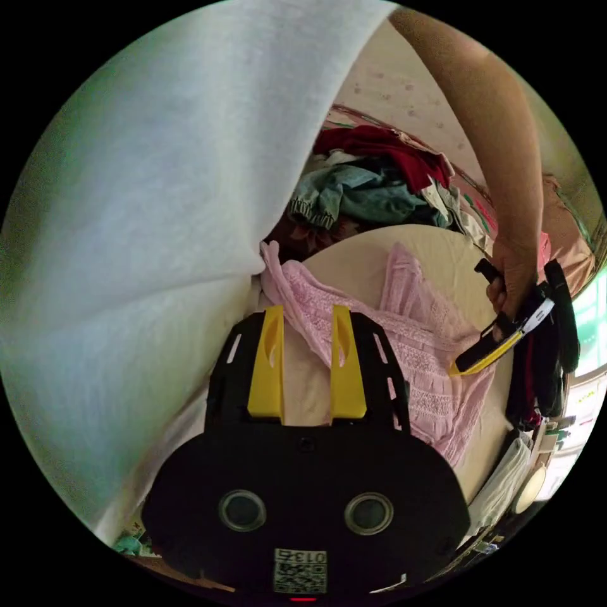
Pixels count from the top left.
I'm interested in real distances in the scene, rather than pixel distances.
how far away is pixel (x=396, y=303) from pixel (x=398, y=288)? 2.5 cm
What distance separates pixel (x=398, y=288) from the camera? 24.0 cm
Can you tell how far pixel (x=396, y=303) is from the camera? 23.4 cm
